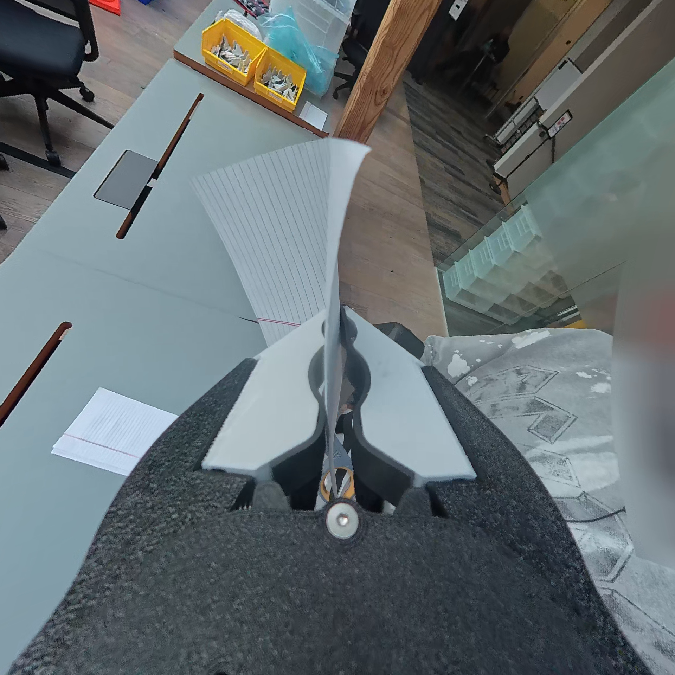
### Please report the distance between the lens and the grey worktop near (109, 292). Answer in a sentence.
The grey worktop near (109, 292) sits 70 cm from the camera.

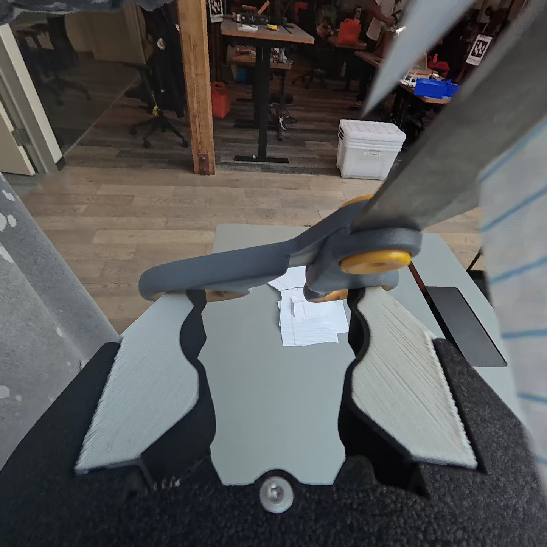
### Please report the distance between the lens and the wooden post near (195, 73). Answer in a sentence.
The wooden post near (195, 73) sits 244 cm from the camera.

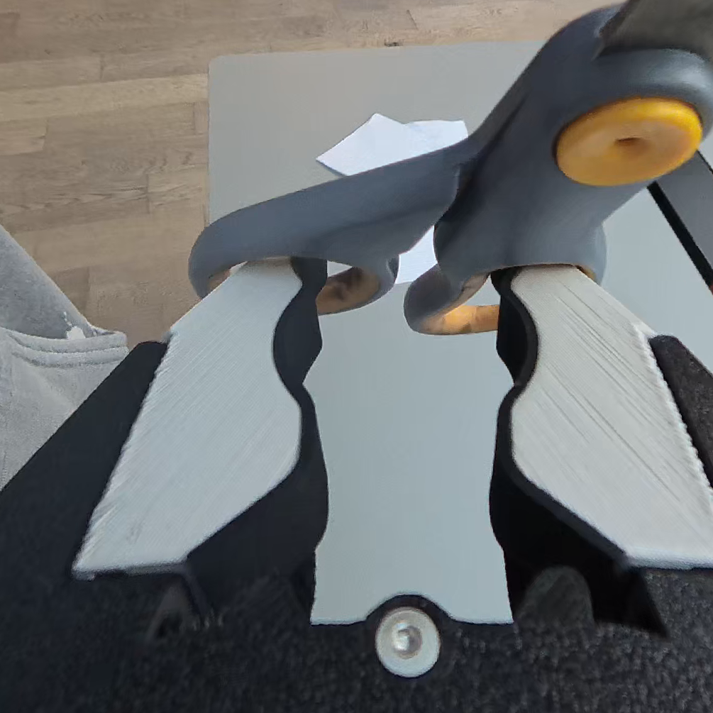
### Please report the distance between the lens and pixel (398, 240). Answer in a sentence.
Pixel (398, 240) sits 11 cm from the camera.

